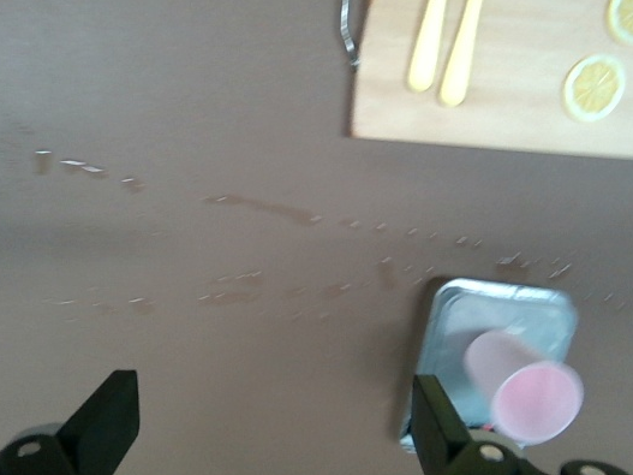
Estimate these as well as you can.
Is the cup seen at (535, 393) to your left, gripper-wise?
no
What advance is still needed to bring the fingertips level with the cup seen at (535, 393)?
About 21 cm, forward only.
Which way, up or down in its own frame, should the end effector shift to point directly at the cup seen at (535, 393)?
It's down.
